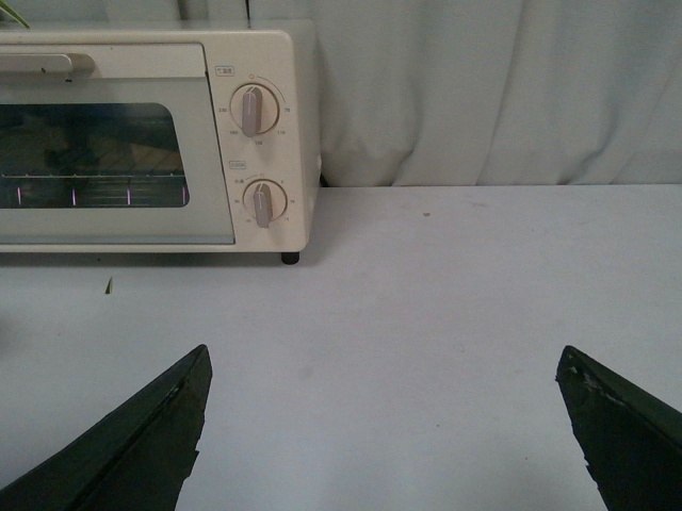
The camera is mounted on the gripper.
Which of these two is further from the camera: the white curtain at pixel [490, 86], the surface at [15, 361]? I think the white curtain at pixel [490, 86].
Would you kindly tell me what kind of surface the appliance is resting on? It is resting on a smooth, pale white or light grey surface.
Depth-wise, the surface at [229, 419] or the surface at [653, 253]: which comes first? Should be the surface at [229, 419].
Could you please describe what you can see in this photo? A cream-coloured toaster oven with two round knobs stands at the upper left, partly cut off by the edge of the photo. Most of the pale surface in front of it is empty apart from a few specks and a tiny green piece, and a light curtain hangs behind. Two dark gripper fingers reach in from the lower corners.
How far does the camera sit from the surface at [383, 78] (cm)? 50.2 cm or so.
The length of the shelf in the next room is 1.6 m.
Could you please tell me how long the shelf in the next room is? The shelf in the next room is 1.6 m long.
